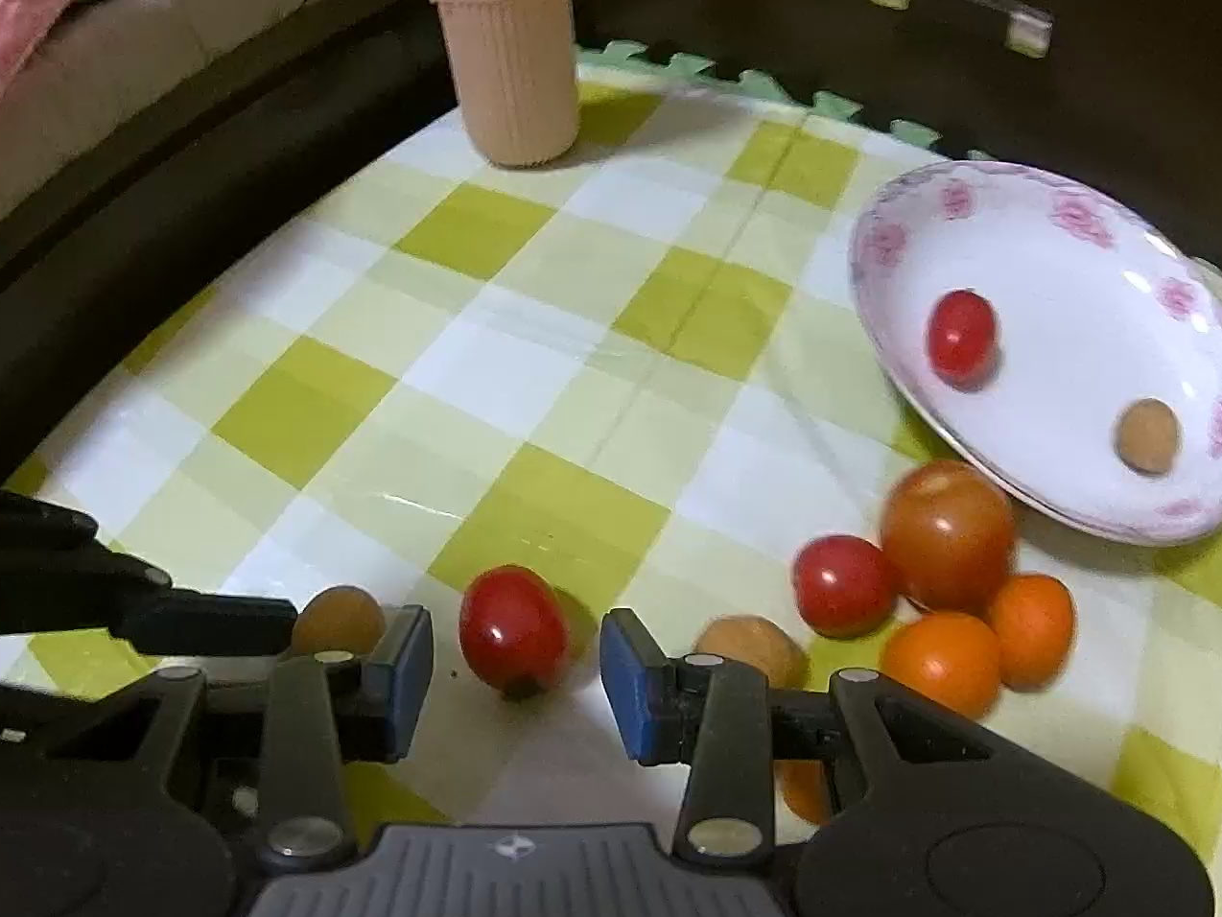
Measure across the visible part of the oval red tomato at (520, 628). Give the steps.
Actual size ~ 2.7 cm
Opposite edges: (461, 651), (560, 613)
Size in pixels = sqrt((560 - 461)**2 + (651 - 613)**2) = 106 px
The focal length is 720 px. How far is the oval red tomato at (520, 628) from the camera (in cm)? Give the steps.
Depth = focal length * actual size / size in pixels = 720 * 2.7 / 106 = 18.3 cm
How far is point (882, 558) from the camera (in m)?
0.179
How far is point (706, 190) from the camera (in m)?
0.305
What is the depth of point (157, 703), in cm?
7.9
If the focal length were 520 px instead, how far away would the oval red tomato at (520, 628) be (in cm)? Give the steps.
Depth = focal length * actual size / size in pixels = 520 * 2.7 / 106 = 13.2 cm
